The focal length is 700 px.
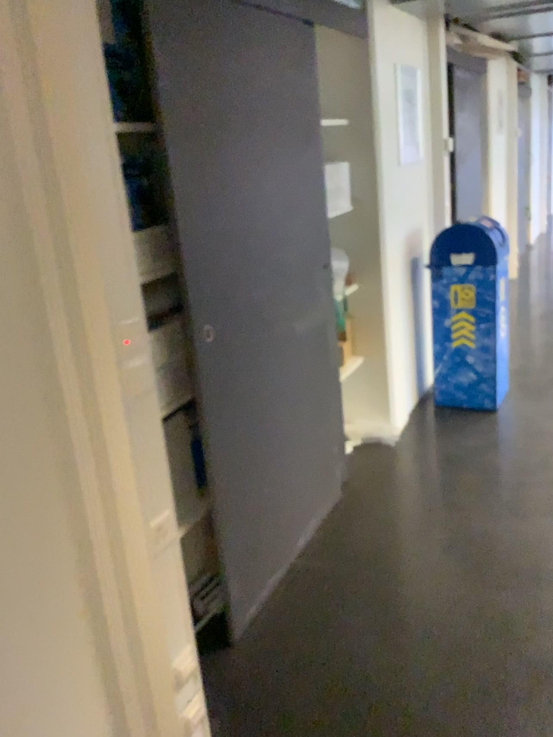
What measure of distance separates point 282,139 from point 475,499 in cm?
173

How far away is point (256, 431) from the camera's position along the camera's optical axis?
2.44 metres

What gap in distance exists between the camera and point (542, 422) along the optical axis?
3.76 metres

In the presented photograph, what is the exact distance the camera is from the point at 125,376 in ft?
5.13

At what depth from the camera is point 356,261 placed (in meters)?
3.40

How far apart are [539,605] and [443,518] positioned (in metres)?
0.63

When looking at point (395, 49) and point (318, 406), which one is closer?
point (318, 406)

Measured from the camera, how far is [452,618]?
2.33 m

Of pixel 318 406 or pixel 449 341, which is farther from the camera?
pixel 449 341

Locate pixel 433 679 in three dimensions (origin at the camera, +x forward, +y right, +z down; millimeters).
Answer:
(2087, 467, 922)

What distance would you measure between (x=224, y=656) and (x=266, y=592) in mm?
324

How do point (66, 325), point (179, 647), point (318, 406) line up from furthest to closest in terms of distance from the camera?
point (318, 406) → point (179, 647) → point (66, 325)

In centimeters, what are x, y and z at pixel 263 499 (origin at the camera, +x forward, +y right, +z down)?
(249, -5, 47)

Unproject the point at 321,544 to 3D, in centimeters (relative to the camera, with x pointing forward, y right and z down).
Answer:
(285, 18, 71)

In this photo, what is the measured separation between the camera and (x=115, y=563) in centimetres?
166

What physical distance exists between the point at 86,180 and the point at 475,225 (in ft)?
9.43

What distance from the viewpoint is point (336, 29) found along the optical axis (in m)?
2.93

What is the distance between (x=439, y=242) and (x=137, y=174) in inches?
91.2

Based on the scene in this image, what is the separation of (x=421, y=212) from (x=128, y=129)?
2.50 meters

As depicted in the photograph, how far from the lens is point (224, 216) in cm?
218

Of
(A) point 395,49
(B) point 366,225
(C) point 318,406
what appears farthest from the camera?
(A) point 395,49

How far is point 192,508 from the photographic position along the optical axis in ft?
7.92

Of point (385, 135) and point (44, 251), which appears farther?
point (385, 135)
